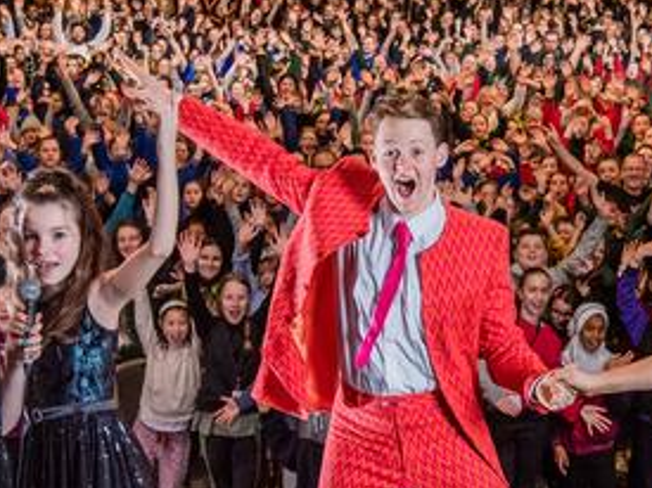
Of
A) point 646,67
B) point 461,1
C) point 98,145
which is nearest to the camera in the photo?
point 98,145

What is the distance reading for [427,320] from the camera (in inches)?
156

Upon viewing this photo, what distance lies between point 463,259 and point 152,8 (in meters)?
13.0

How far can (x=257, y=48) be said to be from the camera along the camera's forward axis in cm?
1477

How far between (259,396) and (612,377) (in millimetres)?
1107

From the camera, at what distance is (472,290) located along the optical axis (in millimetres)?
4005

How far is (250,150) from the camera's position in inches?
169

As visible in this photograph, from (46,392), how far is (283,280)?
0.84 meters

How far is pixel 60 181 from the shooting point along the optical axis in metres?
3.74

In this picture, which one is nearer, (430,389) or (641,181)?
(430,389)

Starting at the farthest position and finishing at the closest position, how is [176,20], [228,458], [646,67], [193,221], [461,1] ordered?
[461,1] → [176,20] → [646,67] → [193,221] → [228,458]

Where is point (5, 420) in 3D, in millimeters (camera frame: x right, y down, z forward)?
(-851, 471, 3741)

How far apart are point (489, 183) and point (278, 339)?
12.8ft

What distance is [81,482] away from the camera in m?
3.75

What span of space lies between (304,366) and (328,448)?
258mm

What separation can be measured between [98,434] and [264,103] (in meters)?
8.45

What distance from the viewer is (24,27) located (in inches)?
625

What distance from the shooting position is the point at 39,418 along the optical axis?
3.76 meters

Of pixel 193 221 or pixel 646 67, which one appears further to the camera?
pixel 646 67

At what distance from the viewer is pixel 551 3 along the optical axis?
1885 centimetres

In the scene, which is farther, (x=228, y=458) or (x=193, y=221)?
(x=193, y=221)

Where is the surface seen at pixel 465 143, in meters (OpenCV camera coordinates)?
(0.98, -0.70, 9.69)

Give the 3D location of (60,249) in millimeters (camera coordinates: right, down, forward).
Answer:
(-696, 16, 3694)
